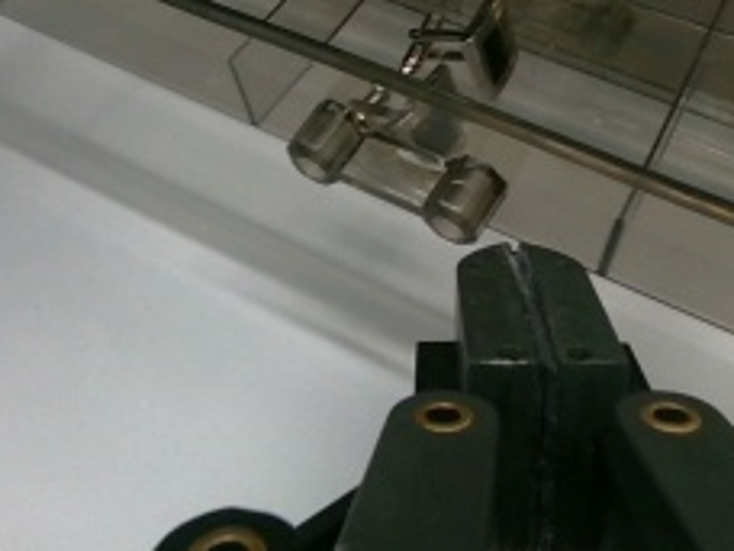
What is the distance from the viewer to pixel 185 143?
0.176 metres

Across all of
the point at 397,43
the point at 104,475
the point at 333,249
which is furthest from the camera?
the point at 397,43

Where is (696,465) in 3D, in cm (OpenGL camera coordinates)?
(2.9, -1.7, -5.9)

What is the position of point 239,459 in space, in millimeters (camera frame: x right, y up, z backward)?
(-22, -33, -132)

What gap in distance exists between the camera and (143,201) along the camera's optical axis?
0.167 meters

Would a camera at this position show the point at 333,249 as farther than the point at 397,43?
No

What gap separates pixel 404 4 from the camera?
197mm

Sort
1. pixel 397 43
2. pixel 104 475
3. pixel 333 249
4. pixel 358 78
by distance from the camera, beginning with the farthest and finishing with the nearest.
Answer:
1. pixel 397 43
2. pixel 333 249
3. pixel 104 475
4. pixel 358 78

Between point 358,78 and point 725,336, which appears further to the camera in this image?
point 725,336

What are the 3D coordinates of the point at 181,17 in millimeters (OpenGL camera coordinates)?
(-30, 42, -117)

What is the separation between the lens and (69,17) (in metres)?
0.145

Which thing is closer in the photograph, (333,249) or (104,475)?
(104,475)

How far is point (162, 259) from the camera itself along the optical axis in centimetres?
15.8

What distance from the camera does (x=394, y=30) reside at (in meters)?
0.194

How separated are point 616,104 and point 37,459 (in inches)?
5.96

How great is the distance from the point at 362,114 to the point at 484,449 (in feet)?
0.210

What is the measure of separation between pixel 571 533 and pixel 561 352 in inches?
0.81

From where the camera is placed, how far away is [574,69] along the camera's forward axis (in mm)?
182

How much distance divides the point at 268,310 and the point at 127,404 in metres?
0.032

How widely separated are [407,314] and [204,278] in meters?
0.044

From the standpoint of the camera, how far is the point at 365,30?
195mm

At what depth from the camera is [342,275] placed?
15.2cm

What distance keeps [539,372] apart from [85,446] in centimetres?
9.5
